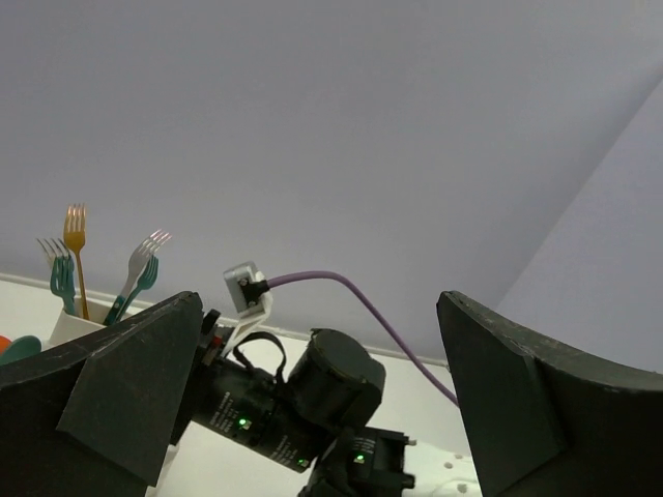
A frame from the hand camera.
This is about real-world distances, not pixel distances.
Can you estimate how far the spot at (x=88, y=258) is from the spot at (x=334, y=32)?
57.5 cm
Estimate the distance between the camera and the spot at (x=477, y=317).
11.2 cm, roughly.
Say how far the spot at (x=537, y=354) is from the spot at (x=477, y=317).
roughly 2.7 cm
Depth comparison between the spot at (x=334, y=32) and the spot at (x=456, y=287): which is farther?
The spot at (x=456, y=287) is deeper.
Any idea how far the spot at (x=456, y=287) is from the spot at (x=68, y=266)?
approx 83.4 cm
